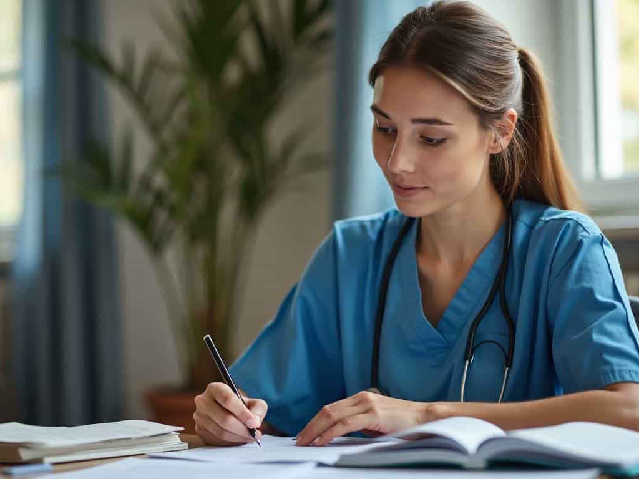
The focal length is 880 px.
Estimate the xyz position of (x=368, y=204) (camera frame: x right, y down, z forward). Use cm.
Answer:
(13, -9, 231)

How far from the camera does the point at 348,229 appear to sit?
1.61 m

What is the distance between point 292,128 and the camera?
307cm

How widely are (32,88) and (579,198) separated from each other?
274cm

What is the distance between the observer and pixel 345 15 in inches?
93.8

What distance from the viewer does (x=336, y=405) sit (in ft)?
3.62

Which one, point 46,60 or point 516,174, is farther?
point 46,60

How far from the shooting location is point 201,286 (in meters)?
3.36

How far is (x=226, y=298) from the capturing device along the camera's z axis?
2.97 m

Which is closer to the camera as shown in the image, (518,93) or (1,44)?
(518,93)

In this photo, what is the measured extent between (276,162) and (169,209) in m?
0.40

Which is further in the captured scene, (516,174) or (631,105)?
(631,105)

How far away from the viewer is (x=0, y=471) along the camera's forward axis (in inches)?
36.3

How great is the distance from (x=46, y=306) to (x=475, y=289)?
2.48 meters

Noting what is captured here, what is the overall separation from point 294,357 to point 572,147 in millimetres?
1351

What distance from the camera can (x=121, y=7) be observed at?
361 cm

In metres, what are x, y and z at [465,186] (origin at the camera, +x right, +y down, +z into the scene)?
(0.24, -0.09, 1.44)

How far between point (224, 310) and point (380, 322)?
155cm

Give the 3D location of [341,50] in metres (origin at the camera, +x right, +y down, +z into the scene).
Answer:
(0.06, -0.51, 2.39)

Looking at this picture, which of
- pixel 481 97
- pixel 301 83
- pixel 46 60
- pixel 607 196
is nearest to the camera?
pixel 481 97

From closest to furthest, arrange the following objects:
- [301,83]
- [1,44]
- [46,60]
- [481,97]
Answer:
[481,97] < [301,83] < [46,60] < [1,44]

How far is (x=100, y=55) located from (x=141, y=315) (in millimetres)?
1170

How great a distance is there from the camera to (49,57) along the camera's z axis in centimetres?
358
